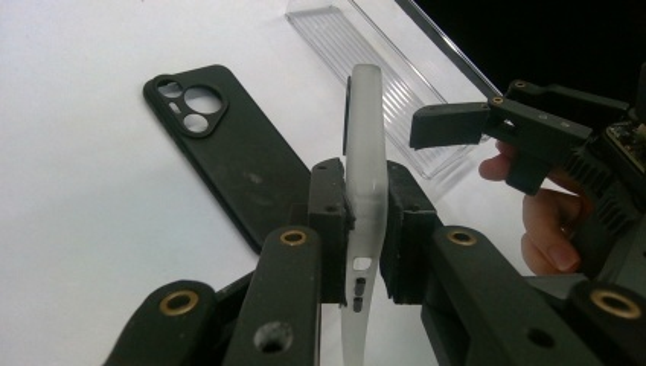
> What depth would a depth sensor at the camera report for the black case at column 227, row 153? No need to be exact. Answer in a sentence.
The camera is 10 inches from the black case at column 227, row 153.
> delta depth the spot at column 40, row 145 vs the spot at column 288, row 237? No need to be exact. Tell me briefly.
Just about 5 inches.
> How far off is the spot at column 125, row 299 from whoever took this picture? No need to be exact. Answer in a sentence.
The spot at column 125, row 299 sits about 7 inches away.
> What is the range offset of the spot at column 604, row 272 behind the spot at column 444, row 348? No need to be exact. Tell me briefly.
2 inches farther.
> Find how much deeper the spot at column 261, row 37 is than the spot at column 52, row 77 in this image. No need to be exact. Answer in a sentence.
It's 4 inches farther away.
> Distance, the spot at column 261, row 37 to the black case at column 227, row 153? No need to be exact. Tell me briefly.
Roughly 6 inches in a straight line.
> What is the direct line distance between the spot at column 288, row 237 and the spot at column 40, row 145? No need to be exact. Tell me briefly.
Around 9 inches, point to point.
